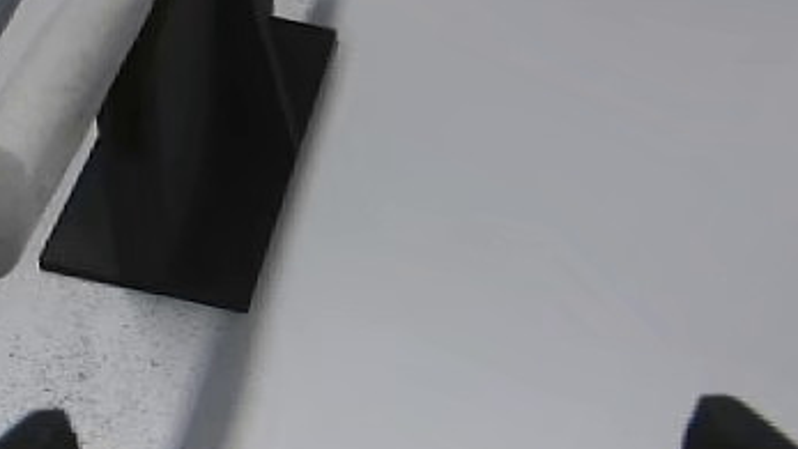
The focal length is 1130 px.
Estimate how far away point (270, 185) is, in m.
0.449
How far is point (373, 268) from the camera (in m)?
0.434
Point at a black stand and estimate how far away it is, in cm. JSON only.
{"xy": [173, 208], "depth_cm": 39.1}
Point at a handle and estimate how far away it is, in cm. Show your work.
Pixel: (14, 162)
Opposite edges: (23, 59), (102, 102)
Apparent size = sqrt((102 - 23)^2 + (102 - 59)^2) = 90 px
Real size ≈ 2.1 cm
Depth = focal length * real size / apparent size = 1130 * 2.1 / 90 = 26.4 cm
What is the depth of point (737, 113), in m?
0.511
